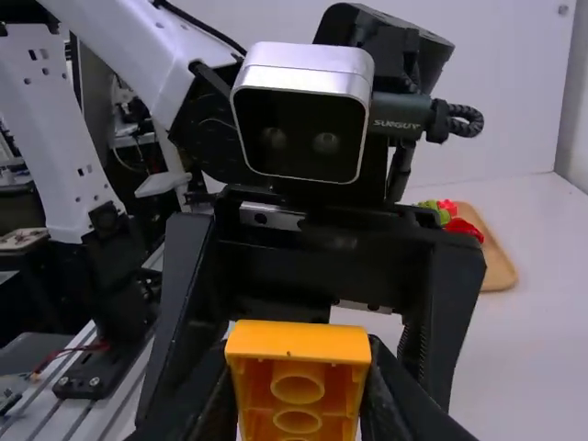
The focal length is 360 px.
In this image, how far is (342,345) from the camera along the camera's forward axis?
0.08m

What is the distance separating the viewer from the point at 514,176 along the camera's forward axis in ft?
2.51

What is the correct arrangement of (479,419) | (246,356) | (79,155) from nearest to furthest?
(246,356) < (479,419) < (79,155)

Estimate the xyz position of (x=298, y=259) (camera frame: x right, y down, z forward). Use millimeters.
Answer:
(1, 15, 160)

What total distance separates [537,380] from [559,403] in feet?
0.08

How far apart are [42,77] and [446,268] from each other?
0.37 meters

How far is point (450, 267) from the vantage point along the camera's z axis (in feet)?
0.43

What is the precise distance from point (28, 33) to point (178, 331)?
331 millimetres

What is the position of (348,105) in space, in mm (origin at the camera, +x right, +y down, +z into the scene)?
(15, -34, 102)

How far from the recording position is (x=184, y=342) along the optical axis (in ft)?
0.40

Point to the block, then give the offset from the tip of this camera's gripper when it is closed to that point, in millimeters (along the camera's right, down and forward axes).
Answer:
(299,343), offset (0, -9, -15)

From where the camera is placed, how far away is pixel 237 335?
0.271 ft

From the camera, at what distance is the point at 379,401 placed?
0.07 metres

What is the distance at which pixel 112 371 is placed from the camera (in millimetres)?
410

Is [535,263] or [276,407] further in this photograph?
[535,263]

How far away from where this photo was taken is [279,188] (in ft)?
0.53

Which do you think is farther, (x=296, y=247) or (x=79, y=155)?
(x=79, y=155)

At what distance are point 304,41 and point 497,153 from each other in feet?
1.50
